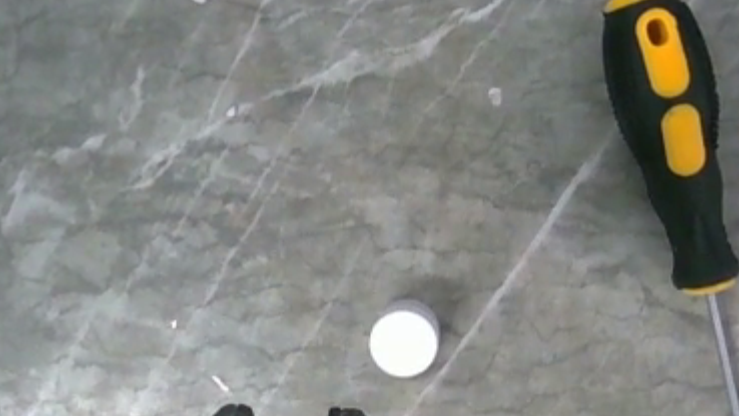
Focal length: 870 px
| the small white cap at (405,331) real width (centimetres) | 1.9 |
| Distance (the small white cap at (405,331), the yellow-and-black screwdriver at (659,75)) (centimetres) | 9.6 |
